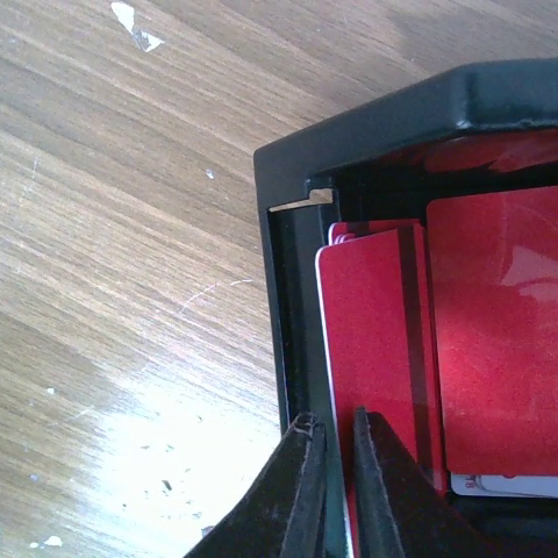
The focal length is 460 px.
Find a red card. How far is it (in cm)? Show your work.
Position in the image: (538, 377)
Edges: (527, 189), (541, 475)
Size in the image = √((541 - 527)² + (475 - 189)²) = 286 px
Actual size ≈ 7.7 cm
Depth = focal length · actual size / size in the image = 460 · 7.7 / 286 = 12.4 cm
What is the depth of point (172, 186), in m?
0.14
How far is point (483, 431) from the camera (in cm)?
12.4
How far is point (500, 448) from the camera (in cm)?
12.4
